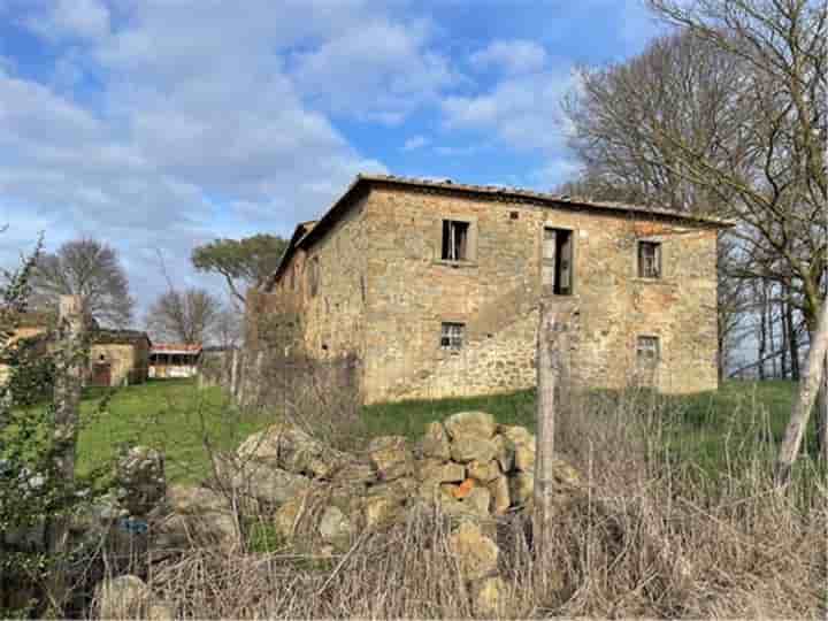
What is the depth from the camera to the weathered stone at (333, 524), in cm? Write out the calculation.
Opposite edges: (336, 506), (336, 546)
Actual span across the view ≈ 27.9 cm
Span in pixels = 546 - 506 = 40 px
Focal length ≈ 600 px
Distance from the camera = focal length · actual span / span in pixels = 600 · 27.9 / 40 = 418.5 cm
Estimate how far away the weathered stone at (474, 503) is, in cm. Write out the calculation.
Opposite edges: (479, 486), (479, 516)
Actual span across the view ≈ 26.2 cm
Span in pixels = 516 - 486 = 30 px
Distance from the camera = focal length · actual span / span in pixels = 600 · 26.2 / 30 = 524.0 cm
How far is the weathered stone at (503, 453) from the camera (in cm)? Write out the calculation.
Opposite edges: (503, 435), (506, 473)
Actual span across the view ≈ 36.9 cm
Span in pixels = √((506 - 503)² + (473 - 435)²) = 38 px
Distance from the camera = focal length · actual span / span in pixels = 600 · 36.9 / 38 = 582.6 cm
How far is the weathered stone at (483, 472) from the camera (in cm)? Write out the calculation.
Opposite edges: (466, 474), (501, 474)
Actual span across the view ≈ 32.8 cm
Span in pixels = 501 - 466 = 35 px
Distance from the camera = focal length · actual span / span in pixels = 600 · 32.8 / 35 = 562.3 cm
